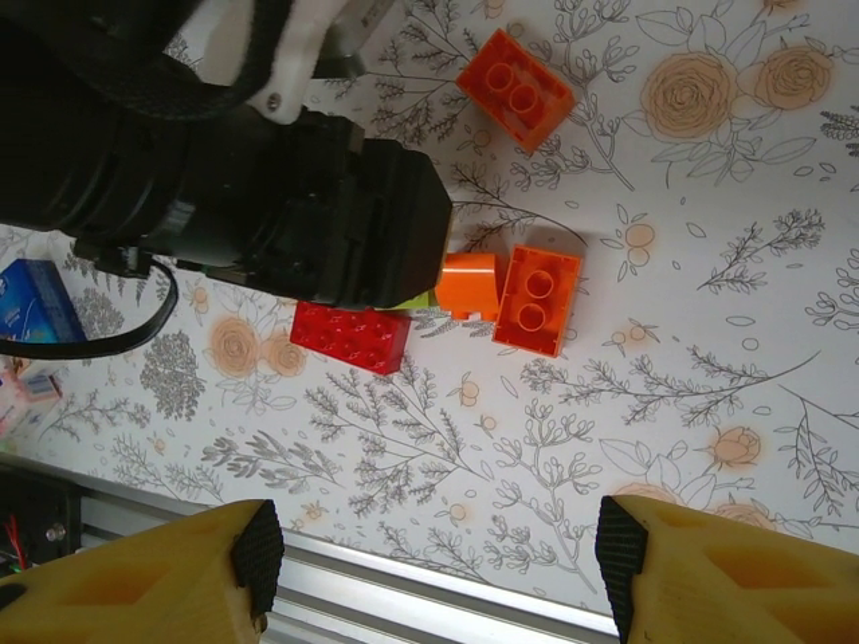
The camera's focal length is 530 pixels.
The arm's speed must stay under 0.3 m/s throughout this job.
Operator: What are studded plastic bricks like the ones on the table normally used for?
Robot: They are normally snapped together to build toy structures.
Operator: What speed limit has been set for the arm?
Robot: 0.3 m/s
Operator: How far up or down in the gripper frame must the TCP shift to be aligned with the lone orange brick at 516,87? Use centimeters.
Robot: 6.8 up
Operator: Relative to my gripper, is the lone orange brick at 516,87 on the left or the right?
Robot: right
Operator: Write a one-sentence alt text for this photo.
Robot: A black robotic device hangs over colourful toy bricks on a white surface printed with flowers and leaves.
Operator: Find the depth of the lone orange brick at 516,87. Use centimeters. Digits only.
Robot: 24.3
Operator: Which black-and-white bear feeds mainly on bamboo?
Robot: The giant panda
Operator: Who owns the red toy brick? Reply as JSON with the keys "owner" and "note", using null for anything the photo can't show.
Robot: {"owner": null, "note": "The photo can't show who owns the brick."}
